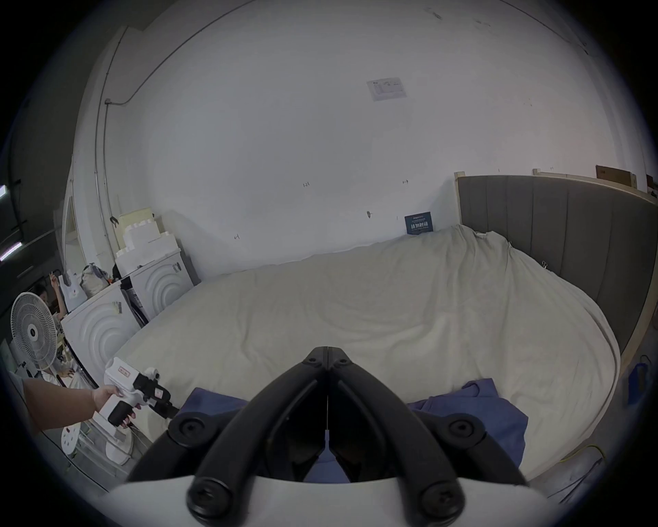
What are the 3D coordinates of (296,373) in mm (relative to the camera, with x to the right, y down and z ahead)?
(-15, 49, 77)

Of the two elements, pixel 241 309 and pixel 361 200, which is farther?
pixel 361 200

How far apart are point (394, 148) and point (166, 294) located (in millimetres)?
1932

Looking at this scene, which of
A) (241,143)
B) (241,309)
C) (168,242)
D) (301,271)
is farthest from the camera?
(168,242)

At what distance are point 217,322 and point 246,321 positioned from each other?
0.162 m

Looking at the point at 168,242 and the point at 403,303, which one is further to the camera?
the point at 168,242

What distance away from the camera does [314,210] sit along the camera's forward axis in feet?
4.027

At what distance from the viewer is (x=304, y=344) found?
482mm

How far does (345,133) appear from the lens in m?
1.023

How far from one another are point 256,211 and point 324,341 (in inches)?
43.66

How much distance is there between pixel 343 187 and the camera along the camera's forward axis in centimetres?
114.8

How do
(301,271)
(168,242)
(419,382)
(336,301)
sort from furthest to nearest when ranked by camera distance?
(168,242) → (301,271) → (336,301) → (419,382)

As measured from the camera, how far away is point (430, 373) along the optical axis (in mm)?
300

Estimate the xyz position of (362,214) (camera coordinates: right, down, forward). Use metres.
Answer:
(0.209, -0.310, 1.192)

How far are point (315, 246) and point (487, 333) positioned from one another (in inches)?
44.08

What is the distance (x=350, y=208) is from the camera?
118.9 centimetres

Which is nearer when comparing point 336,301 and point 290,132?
point 336,301

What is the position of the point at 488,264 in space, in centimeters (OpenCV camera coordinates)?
(53.6, 0.3, 51.1)

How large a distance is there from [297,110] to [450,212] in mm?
1192

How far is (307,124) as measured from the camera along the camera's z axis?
40.41 inches

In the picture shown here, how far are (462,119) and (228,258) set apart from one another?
6.615ft

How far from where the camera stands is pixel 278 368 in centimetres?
42.0

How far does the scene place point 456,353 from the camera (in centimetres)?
31.1
